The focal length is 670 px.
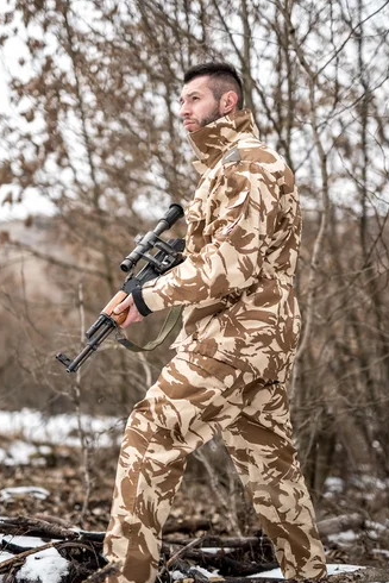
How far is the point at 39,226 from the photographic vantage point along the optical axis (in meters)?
7.64

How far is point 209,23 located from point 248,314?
265cm

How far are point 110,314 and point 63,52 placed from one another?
3.43 meters

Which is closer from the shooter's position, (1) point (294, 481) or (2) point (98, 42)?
(1) point (294, 481)

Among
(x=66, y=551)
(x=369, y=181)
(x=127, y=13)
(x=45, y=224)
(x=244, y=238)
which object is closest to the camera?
(x=244, y=238)

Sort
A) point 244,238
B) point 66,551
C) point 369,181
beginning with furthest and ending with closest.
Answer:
1. point 369,181
2. point 66,551
3. point 244,238

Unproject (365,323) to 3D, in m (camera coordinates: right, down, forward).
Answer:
(1.44, 0.26, 5.64)

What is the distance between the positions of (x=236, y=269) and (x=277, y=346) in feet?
1.21

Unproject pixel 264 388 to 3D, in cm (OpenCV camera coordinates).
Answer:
(28, 39, 269)

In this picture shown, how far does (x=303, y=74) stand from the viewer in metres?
4.40

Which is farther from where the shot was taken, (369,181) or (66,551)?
(369,181)

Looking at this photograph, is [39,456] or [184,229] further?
[39,456]

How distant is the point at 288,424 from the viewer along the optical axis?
9.13ft

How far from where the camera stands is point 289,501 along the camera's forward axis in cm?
270

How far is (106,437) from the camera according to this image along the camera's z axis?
864cm

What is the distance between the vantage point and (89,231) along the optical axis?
284 inches

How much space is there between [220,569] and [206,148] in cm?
203

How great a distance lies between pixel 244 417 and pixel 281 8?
2259mm

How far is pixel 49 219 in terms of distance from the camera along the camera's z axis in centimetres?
735

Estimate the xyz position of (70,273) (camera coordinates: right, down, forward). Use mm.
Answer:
(-1692, -252, 9149)

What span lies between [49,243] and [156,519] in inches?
240

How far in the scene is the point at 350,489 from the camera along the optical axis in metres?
6.43

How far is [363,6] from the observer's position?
15.3 feet
